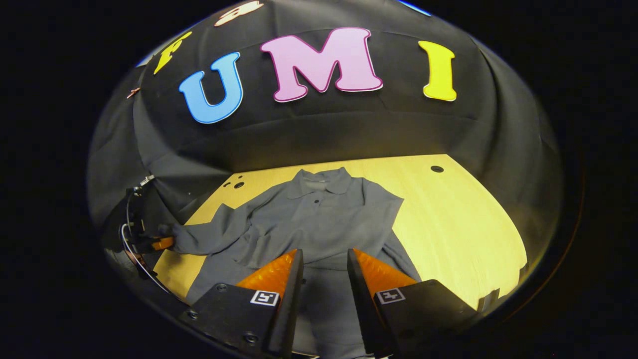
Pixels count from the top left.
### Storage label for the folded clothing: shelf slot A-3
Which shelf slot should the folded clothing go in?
Shelf slot A-3

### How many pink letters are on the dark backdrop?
One

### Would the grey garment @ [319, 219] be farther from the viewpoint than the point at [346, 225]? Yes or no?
Yes

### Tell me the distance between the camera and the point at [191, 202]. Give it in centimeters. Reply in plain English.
The camera is separated from the point at [191, 202] by 72.1 centimeters.

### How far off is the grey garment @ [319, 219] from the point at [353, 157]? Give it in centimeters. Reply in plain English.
distance from the point at [353, 157] to the grey garment @ [319, 219] is roughly 36.6 centimeters

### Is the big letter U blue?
Yes, the big letter U is blue.

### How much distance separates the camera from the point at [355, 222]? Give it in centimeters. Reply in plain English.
Seen from the camera, the point at [355, 222] lies at a depth of 33.3 centimeters.

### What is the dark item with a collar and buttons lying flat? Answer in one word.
Shirt

